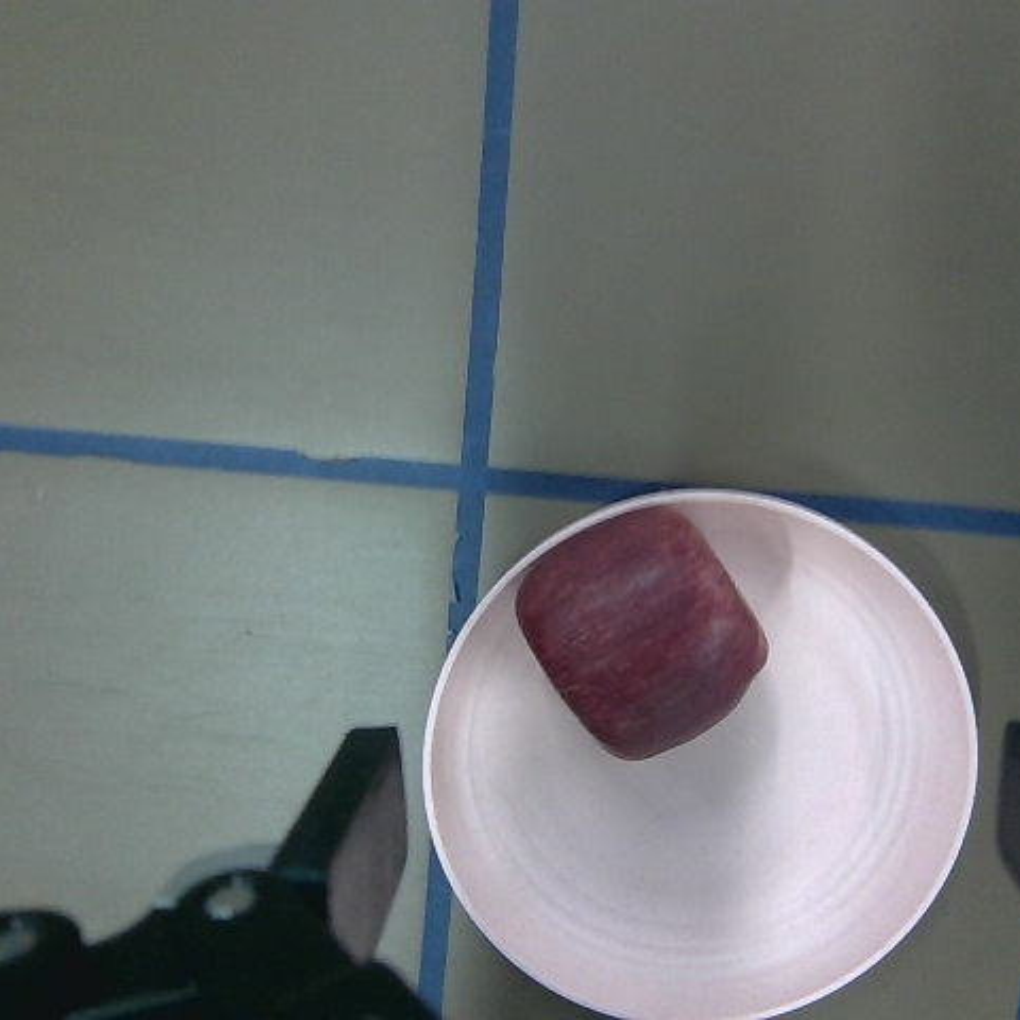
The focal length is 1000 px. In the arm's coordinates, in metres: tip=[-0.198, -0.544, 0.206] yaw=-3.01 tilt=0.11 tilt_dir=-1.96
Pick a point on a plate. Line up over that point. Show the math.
Plate: pixel (725, 876)
Going straight down, the gripper lands at: (651, 584)
Gap right in the image: about 0.030 m
Gap up in the image: about -0.128 m
Image right, in the arm's axes = (cos(yaw), sin(yaw)) = (cos(-3.01), sin(-3.01)) = (-0.991, -0.131)
Image up, in the arm's axes = (-sin(yaw), cos(yaw)) = (0.131, -0.991)
Move = gap right * image right + gap up * image up = 0.030 * (-0.991, -0.131) + (-0.128) * (0.131, -0.991) = (-0.046, 0.123) m
Target = tip + move = (-0.198, -0.544) + (-0.046, 0.123) = (-0.244, -0.421) m
Length of the move = sqrt((-0.046)^2 + 0.123^2) = 0.131 m
Lined up before the move (within 0.02 m)? 0.131 >= 0.02, so no
